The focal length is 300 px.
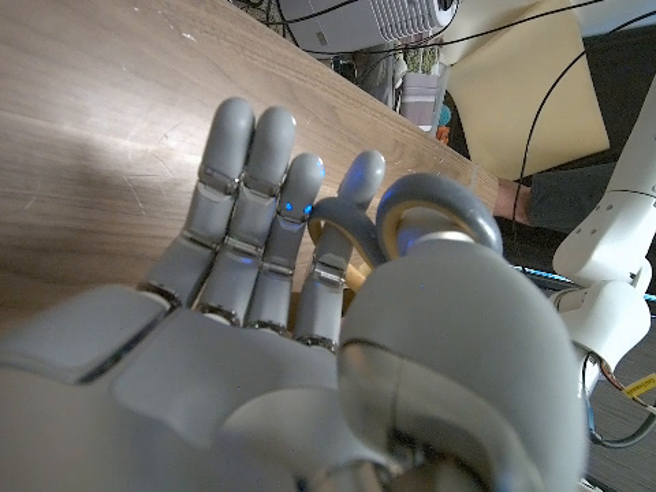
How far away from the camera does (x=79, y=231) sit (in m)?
0.178

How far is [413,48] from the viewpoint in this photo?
1.548 m

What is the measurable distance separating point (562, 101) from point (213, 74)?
6.605ft

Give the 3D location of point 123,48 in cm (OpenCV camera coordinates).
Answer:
(-12.4, -11.0, 18.1)

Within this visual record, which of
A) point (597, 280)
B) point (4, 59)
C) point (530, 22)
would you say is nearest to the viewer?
point (4, 59)

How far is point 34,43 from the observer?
0.151 meters

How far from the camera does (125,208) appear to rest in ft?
0.638

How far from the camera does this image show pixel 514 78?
5.623 feet

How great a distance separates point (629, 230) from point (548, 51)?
1.611 m

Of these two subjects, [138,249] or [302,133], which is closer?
[138,249]

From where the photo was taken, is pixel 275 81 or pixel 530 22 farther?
pixel 530 22

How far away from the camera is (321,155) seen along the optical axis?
32.8cm

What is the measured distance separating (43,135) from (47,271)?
7.0 centimetres

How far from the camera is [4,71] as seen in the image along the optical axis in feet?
0.476

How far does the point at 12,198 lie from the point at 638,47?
2.441 m

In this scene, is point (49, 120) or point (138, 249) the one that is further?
point (138, 249)

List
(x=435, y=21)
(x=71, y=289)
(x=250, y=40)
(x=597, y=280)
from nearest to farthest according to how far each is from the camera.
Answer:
(x=71, y=289) → (x=250, y=40) → (x=597, y=280) → (x=435, y=21)

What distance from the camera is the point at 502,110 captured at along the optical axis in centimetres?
183.4

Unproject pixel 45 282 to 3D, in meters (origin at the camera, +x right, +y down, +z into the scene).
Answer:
(-0.166, 0.020, 0.169)

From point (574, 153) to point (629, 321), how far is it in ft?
5.878

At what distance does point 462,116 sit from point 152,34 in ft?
6.919

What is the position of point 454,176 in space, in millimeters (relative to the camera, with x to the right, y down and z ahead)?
(255, -129, 639)

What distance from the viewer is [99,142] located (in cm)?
17.8
